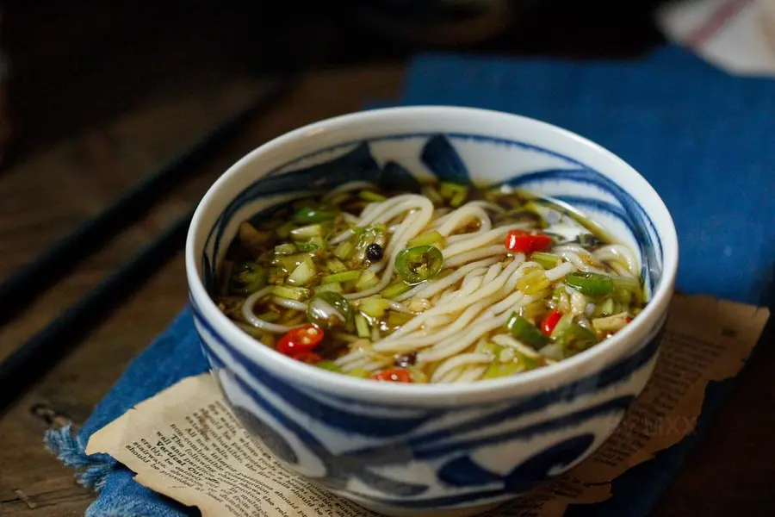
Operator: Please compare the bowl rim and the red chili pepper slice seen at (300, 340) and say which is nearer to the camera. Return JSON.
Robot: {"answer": "bowl rim"}
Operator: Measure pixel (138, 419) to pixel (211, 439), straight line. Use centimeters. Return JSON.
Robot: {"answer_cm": 2.7}
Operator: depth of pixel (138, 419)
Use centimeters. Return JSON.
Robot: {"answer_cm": 42.1}
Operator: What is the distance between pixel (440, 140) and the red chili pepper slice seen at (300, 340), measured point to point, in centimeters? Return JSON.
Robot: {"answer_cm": 11.9}
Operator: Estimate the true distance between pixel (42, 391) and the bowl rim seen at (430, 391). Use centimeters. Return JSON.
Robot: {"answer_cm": 20.5}
